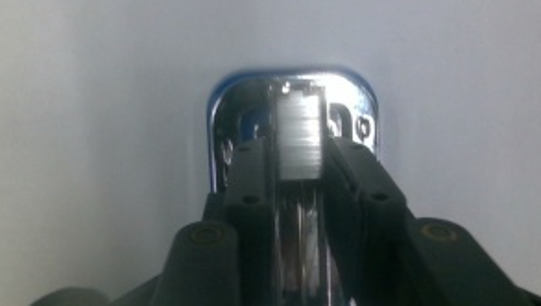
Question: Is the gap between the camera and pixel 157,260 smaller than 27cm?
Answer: yes

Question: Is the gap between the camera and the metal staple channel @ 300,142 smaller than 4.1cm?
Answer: no

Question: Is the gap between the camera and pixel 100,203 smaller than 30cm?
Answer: yes

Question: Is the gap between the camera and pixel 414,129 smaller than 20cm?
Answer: yes

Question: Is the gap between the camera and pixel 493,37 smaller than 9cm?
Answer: no

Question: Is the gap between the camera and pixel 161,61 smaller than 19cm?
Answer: yes

